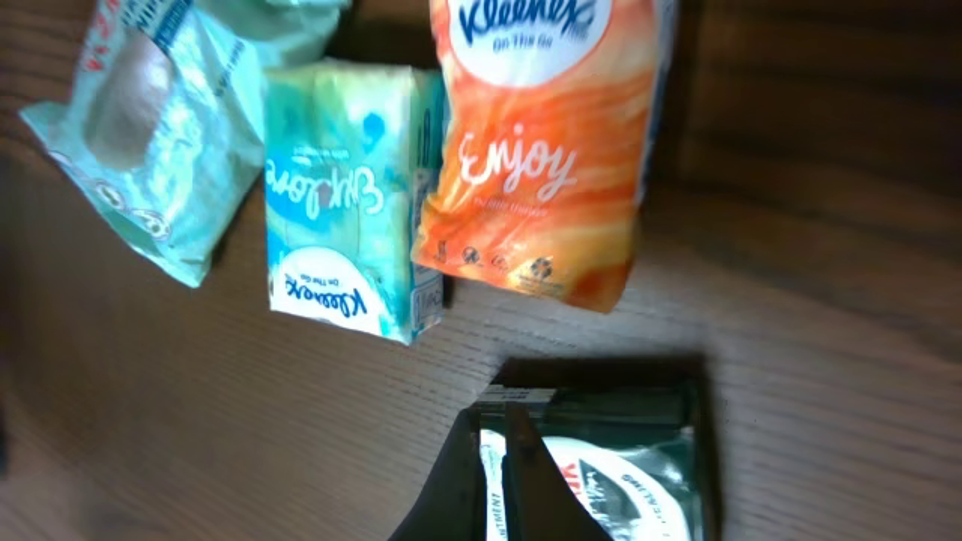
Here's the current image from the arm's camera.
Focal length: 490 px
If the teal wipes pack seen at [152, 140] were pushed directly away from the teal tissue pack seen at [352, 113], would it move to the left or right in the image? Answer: left
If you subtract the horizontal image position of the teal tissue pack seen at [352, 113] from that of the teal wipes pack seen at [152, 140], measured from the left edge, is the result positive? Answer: no
